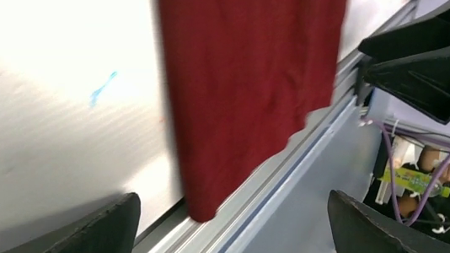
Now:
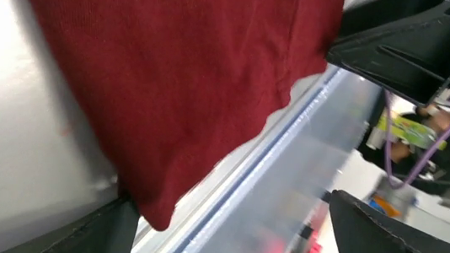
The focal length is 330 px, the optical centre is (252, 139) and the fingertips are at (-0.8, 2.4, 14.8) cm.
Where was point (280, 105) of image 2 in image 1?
[298, 128]
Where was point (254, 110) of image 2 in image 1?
[278, 129]
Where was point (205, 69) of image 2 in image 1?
[245, 91]
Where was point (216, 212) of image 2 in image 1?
[249, 223]
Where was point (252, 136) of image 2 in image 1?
[278, 150]
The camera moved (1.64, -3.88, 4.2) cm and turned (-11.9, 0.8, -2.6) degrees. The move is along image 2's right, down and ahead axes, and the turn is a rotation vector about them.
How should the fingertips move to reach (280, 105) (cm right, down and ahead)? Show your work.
In image 1: (298, 128)
Lens distortion: small
Corrected for the turn = (298, 128) rotated by (11.9, -0.8, 2.6) degrees = (297, 60)
Shift in y = 60 − 105 = -45 px
Pixels from centre = 60 − 139 = -79 px
Depth = (focal length × move down − pixels from centre × move ahead) / shift = (330 × (-3.88) − (-79) × 4.2) / (-45) = (-1280.4 − (-331.8)) / (-45) = -948.6 / (-45) = 21.1 cm
Right of the camera = (x − centre x) × depth / focal length = (280 − 252) × 21.1 / 330 = 1.8 cm
Down from the camera = (y − centre y) × depth / focal length = (105 − 139) × 21.1 / 330 = -2.2 cm
Offset = (right, down, depth) − fingertips = (1.8, -2.2, 21.1) − (-0.8, 2.4, 14.8) = (2.6, -4.6, 6.3) cm
Between the fingers? no
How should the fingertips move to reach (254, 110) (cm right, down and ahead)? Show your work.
In image 1: (278, 129)
Lens distortion: small
Corrected for the turn = (278, 129) rotated by (11.9, -0.8, 2.6) degrees = (276, 60)
Shift in y = 60 − 110 = -50 px
Pixels from centre = 60 − 139 = -79 px
Depth = (focal length × move down − pixels from centre × move ahead) / shift = (330 × (-3.88) − (-79) × 4.2) / (-50) = (-1280.4 − (-331.8)) / (-50) = -948.6 / (-50) = 19.0 cm
Right of the camera = (x − centre x) × depth / focal length = (254 − 252) × 19.0 / 330 = 0.1 cm
Down from the camera = (y − centre y) × depth / focal length = (110 − 139) × 19.0 / 330 = -1.7 cm
Offset = (right, down, depth) − fingertips = (0.1, -1.7, 19.0) − (-0.8, 2.4, 14.8) = (0.9, -4.1, 4.2) cm
Between the fingers? no
